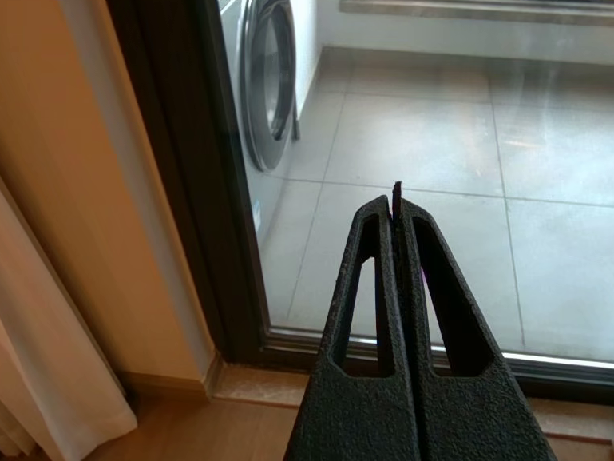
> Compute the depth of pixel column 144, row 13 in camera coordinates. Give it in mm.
669 millimetres.
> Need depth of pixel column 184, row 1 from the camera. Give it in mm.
654 millimetres.
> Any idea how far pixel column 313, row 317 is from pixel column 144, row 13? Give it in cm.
75.6 centimetres.
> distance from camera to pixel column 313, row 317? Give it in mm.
1217 millimetres.
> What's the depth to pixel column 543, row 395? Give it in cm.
121.7 centimetres.
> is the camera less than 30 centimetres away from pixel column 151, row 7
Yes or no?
No.
